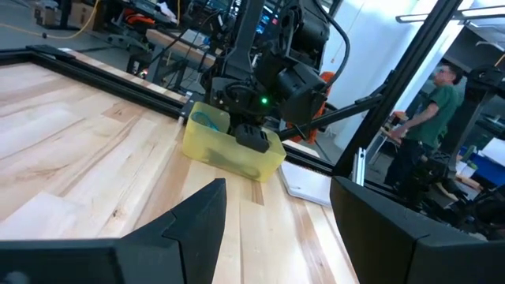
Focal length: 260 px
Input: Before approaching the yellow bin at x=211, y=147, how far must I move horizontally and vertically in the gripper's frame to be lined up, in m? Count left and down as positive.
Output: [0.087, 0.098]
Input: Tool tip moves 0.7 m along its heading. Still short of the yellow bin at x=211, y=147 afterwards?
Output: no
